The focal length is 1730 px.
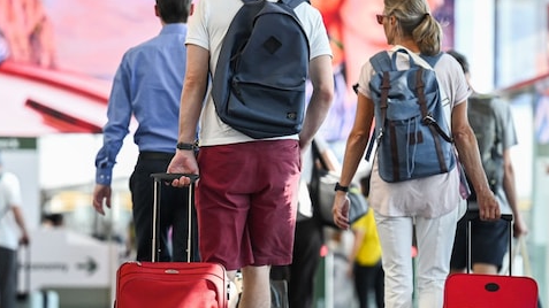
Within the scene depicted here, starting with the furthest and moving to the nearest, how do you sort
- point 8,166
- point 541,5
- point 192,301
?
1. point 541,5
2. point 8,166
3. point 192,301

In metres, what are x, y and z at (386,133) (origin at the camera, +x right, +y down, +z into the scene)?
(0.43, -0.08, 6.71)

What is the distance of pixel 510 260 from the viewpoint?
6852mm

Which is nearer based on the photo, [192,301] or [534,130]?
[192,301]

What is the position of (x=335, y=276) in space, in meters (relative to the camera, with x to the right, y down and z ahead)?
(0.66, 1.32, 18.61)

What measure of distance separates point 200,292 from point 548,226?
13127 millimetres

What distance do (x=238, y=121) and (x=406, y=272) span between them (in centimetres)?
119

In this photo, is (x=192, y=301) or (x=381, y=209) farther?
(x=381, y=209)

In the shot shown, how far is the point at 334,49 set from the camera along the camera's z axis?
20.9m

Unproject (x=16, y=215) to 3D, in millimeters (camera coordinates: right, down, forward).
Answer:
(-2187, 522, 14719)

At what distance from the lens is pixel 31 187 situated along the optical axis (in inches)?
640

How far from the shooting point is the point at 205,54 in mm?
6010

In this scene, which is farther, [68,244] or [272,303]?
[68,244]

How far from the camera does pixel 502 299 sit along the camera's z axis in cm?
646

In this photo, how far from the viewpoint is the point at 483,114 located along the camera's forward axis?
8.22m

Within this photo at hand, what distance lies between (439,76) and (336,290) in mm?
11729

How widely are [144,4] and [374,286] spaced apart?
5804mm

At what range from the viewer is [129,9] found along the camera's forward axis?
21.0m

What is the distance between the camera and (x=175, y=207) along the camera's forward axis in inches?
261

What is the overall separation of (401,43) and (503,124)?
1.49 m

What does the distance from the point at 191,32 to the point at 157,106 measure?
0.95m

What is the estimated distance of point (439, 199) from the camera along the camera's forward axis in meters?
6.67

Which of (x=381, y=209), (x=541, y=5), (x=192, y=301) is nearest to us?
(x=192, y=301)
